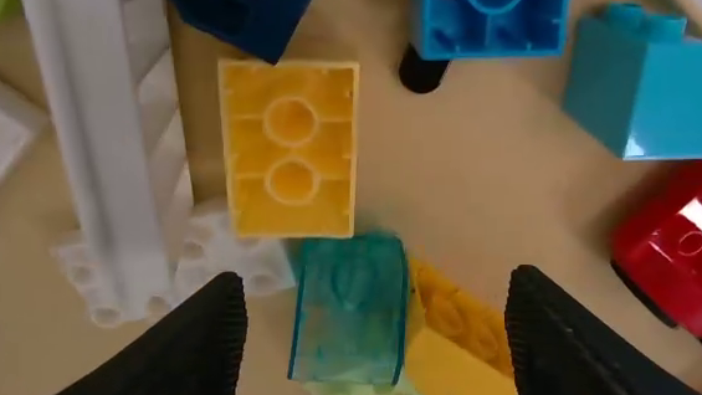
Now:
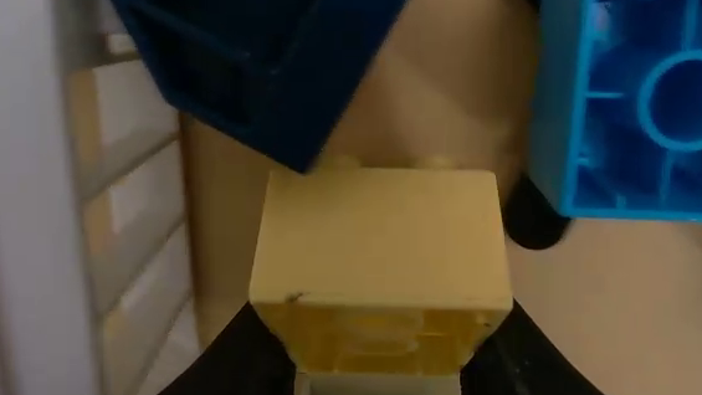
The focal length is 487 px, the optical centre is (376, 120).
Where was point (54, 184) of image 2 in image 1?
[121, 71]
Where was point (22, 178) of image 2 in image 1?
[101, 68]
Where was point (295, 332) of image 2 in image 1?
on the gripper
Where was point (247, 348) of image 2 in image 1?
on the gripper
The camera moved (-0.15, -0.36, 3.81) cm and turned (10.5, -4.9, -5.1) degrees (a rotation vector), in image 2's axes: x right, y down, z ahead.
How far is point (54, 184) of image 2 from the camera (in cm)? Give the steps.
In image 1: (121, 71)
Lens distortion: small
With the camera's turn undone = (121, 71) rotated by (-10.5, 4.9, 5.1) degrees = (174, 141)
Disparity in x = 174 - 54 = 120 px
Pixels from centre = 174 - 376 = -202 px
Depth = (focal length · move right - pixels from centre · move ahead) / disparity = (487 · (-0.15) - (-202) · 3.81) / 120 = (-73.05 - (-769.62)) / 120 = 696.57 / 120 = 5.8 cm
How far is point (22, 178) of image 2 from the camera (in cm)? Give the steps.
In image 1: (101, 68)
Lens distortion: small
With the camera's turn undone = (101, 68) rotated by (-10.5, 4.9, 5.1) degrees = (157, 136)
Disparity in x = 157 - 22 = 135 px
Pixels from centre = 157 - 376 = -219 px
Depth = (focal length · move right - pixels from centre · move ahead) / disparity = (487 · (-0.15) - (-219) · 3.81) / 135 = (-73.05 - (-834.39)) / 135 = 761.34 / 135 = 5.6 cm
